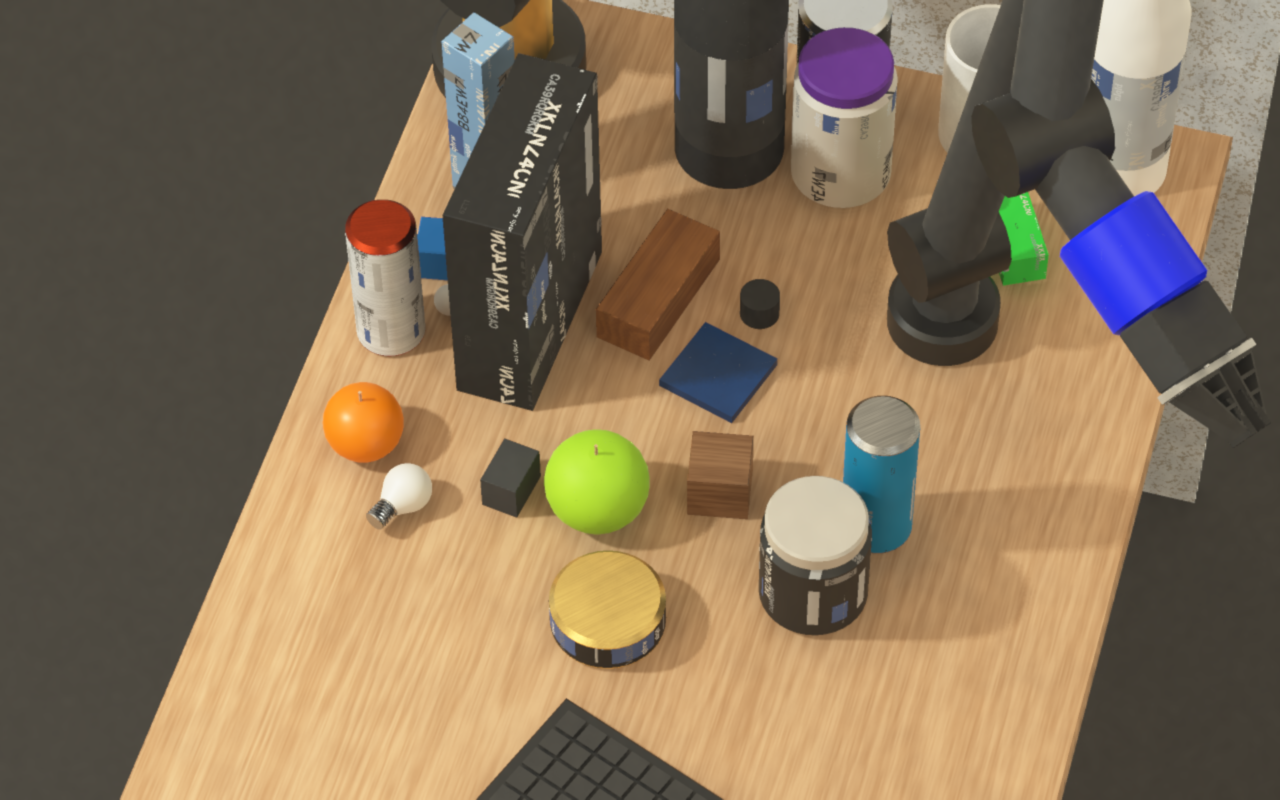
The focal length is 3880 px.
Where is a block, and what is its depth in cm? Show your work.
Position in the image: (658, 284)
Opposite edges: (615, 345), (700, 223)
Apparent span = sqrt((700 - 615)^2 + (345 - 223)^2) = 149 px
Physical span ≈ 11.9 cm
Depth = focal length * physical span / apparent span = 3880 * 11.9 / 149 = 309.9 cm
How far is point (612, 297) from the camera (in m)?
2.969
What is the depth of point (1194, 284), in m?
2.521
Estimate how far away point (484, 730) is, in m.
2.788
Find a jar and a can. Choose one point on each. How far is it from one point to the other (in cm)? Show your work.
Jar: pixel (815, 556), depth ≈ 275.3 cm
Can: pixel (884, 466), depth ≈ 277.8 cm
Offset across the image ≈ 8.1 cm
Depth offset = 277.8 - 275.3 = 2.5 cm
Total distance = sqrt(offset across the image^2 + depth offset^2) = sqrt(8.1^2 + 2.5^2) = 8.5 cm
